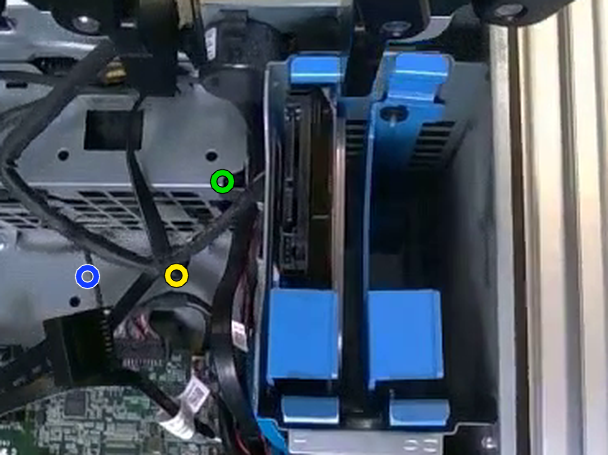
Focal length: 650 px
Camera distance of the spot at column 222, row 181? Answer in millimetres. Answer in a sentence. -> The distance between the lens and the spot at column 222, row 181 is 259 millimetres.
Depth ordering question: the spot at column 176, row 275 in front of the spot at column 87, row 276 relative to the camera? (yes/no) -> yes
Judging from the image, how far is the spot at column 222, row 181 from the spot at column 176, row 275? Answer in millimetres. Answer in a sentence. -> The distance separating the spot at column 222, row 181 and the spot at column 176, row 275 is roughly 50 millimetres.
